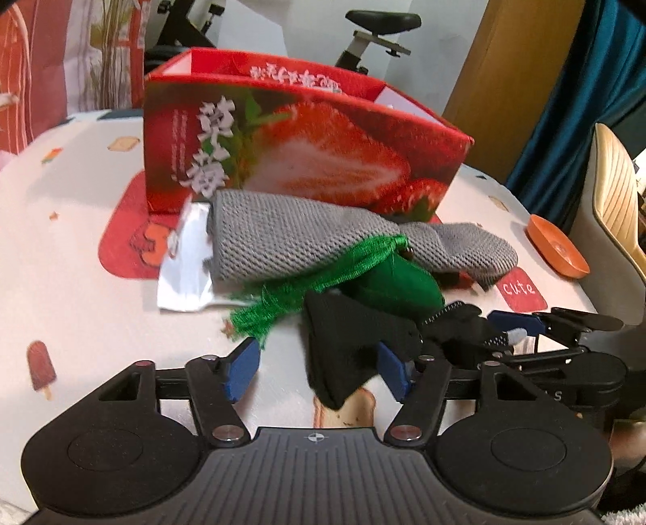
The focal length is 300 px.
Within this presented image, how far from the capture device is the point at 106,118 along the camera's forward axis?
1.244 feet

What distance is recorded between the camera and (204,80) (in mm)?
171

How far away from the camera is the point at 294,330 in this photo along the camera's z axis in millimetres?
198

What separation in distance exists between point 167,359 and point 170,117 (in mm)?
170

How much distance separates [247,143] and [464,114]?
71.2 cm

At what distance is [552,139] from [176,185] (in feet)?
3.357

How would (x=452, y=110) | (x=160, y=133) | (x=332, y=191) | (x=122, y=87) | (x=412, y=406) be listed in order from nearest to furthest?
1. (x=412, y=406)
2. (x=160, y=133)
3. (x=332, y=191)
4. (x=122, y=87)
5. (x=452, y=110)

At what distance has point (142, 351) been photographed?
0.520ft

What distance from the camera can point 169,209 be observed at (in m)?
0.243

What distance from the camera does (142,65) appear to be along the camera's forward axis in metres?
0.581

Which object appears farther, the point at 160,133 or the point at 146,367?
the point at 160,133

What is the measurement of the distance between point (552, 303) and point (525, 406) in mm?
366

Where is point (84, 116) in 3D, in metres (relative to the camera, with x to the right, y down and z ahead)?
(-0.427, -0.286, 0.375)

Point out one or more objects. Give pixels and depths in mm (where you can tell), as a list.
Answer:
- grey knit cloth (306, 238): 195 mm
- silver foil packet (186, 263): 206 mm
- tassel (387, 278): 191 mm
- orange dish (557, 250)
- red strawberry-print box (306, 153): 235 mm
- beige chair (613, 194)

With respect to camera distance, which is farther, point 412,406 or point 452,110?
point 452,110

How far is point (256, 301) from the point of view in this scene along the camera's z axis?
200 millimetres

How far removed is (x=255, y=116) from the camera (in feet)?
0.663

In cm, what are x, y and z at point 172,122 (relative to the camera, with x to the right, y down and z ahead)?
(-10.8, -11.1, 18.8)
